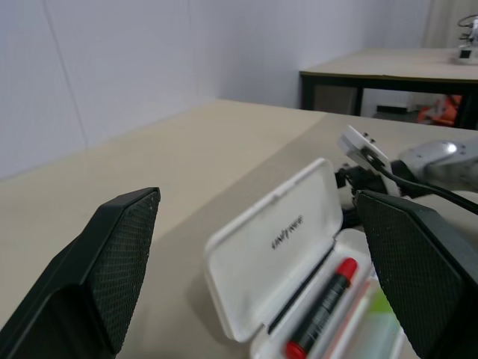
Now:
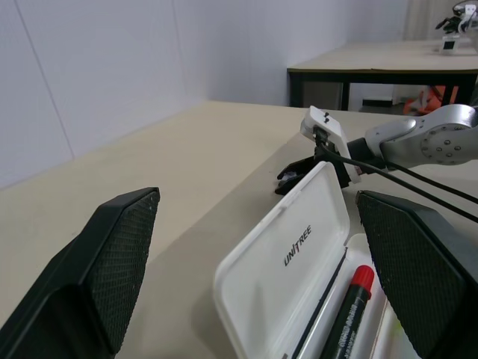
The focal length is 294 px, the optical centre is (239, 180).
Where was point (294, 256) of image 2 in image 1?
[283, 241]
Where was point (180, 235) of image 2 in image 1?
[181, 222]
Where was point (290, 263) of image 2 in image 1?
[278, 247]
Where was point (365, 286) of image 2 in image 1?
[348, 276]
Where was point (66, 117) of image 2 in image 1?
[83, 109]
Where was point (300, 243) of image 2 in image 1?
[290, 230]
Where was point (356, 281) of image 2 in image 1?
[340, 271]
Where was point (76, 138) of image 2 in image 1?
[92, 129]
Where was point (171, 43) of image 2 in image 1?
[186, 42]
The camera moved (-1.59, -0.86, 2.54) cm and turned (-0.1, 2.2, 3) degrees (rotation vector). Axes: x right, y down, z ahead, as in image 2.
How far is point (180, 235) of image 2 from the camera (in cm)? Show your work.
Match in image 1: (181, 222)
Lens distortion: small
Without the rotation = (181, 222) rotated by (0.1, -2.2, -3) degrees = (171, 225)
Parallax in y = 225 - 235 = -10 px
Pixels from centre = 225 - 180 = 45 px
Depth = (focal length * move down - pixels from centre * move ahead) / parallax = (294 * (-0.86) - 45 * 2.54) / (-10) = (-252.84 - 114.3) / (-10) = -367.14 / (-10) = 36.7 cm
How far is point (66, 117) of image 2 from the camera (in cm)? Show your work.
Match in image 1: (83, 109)
Lens distortion: small
Without the rotation = (83, 109) rotated by (0.1, -2.2, -3) degrees = (65, 116)
Parallax in x = 65 - 66 = -1 px, too small to triangulate
Depth by eye: about 57.6 cm
